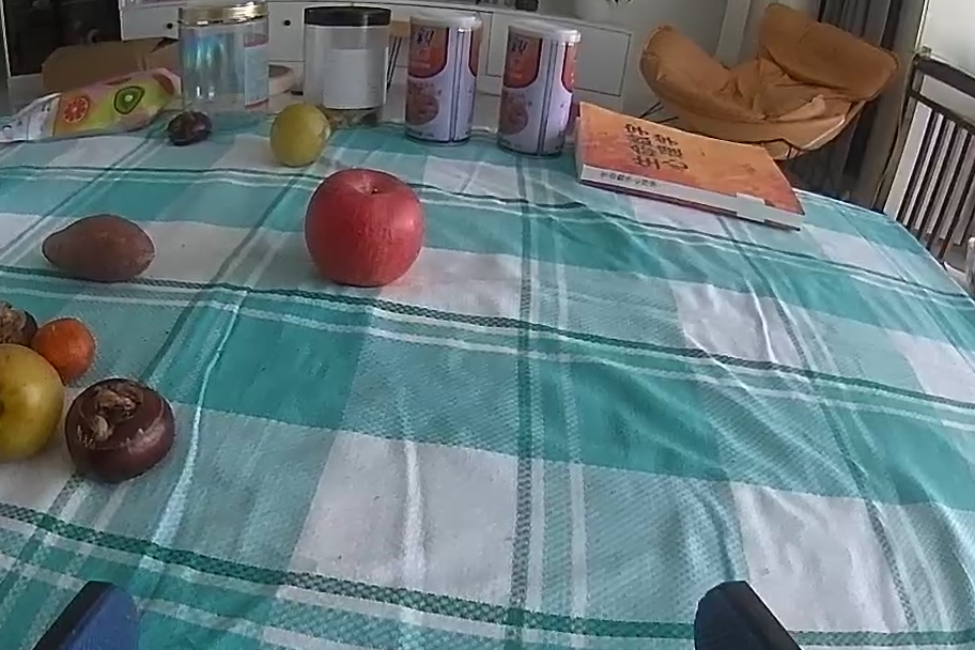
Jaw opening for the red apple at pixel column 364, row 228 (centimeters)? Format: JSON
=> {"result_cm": 6.4}
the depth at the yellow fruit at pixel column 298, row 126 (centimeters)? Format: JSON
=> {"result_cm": 47.9}
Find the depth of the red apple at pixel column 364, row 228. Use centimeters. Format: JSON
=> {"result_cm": 33.0}
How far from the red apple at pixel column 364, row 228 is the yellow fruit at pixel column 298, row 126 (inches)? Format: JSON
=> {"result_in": 8.0}
